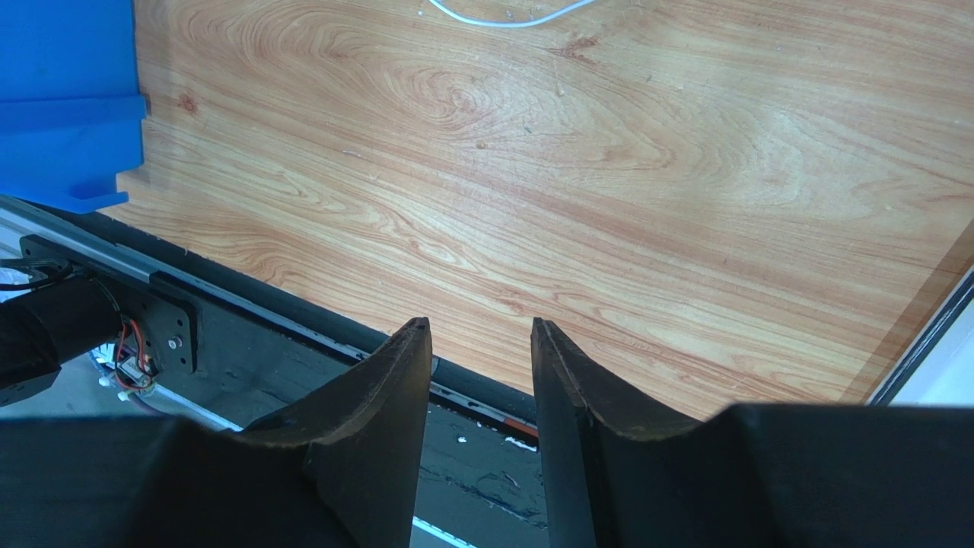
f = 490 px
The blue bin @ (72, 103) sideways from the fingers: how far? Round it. Left 10 inches
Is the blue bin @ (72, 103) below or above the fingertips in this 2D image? Above
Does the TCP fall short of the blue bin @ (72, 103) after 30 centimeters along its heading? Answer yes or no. No
